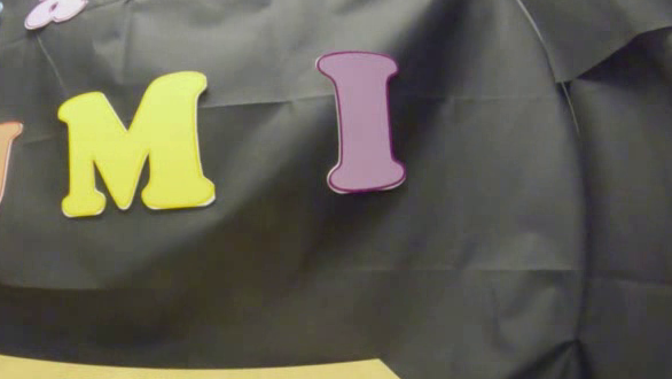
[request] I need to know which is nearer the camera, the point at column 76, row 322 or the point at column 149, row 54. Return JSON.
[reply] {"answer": "point at column 76, row 322"}
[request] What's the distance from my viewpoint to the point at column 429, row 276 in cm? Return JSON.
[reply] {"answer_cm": 64.7}
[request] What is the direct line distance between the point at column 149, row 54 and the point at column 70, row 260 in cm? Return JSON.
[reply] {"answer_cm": 52.8}
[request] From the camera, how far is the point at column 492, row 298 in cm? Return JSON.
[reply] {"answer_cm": 61.0}
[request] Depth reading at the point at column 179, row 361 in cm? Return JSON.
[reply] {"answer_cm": 59.2}
